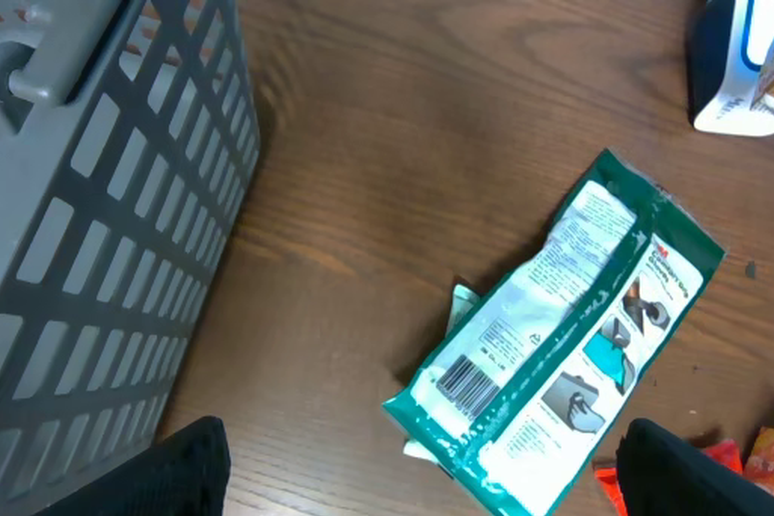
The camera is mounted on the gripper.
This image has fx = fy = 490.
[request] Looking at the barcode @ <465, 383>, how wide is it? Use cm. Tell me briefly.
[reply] I'd estimate 3.7 centimetres.
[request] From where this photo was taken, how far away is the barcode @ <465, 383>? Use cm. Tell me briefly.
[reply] The camera is 34.5 centimetres from the barcode @ <465, 383>.
